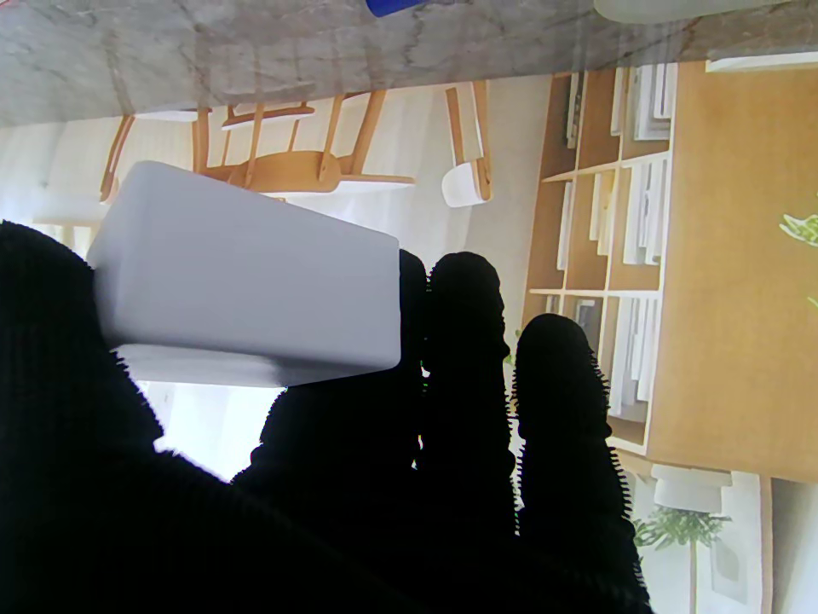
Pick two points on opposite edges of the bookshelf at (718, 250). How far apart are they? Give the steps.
True span ≈ 34.3 cm
Edge pixels: (694, 465), (738, 73)
Span in the image = √((738 - 694)² + (465 - 73)²) = 394 px
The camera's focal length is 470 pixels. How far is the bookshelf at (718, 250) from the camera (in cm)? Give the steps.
Distance from the camera = focal length × true span / span in the image = 470 × 34.3 / 394 = 40.9 cm
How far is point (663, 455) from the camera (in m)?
0.390
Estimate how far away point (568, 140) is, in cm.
45.4
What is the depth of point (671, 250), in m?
0.402
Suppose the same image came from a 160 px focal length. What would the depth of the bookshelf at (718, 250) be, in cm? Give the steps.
Distance from the camera = focal length × true span / span in the image = 160 × 34.3 / 394 = 13.9 cm
